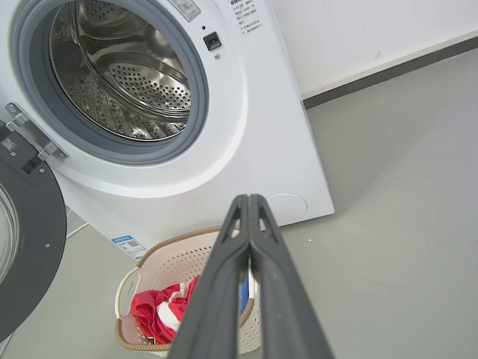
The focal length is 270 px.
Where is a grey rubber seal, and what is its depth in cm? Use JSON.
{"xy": [109, 147], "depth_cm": 58.9}
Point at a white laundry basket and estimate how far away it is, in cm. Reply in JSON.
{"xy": [172, 263], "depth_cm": 67.0}
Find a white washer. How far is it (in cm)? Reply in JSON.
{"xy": [150, 188], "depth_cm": 63.2}
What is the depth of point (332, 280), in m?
0.574
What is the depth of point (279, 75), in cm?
43.3
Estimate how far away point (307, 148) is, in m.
0.526
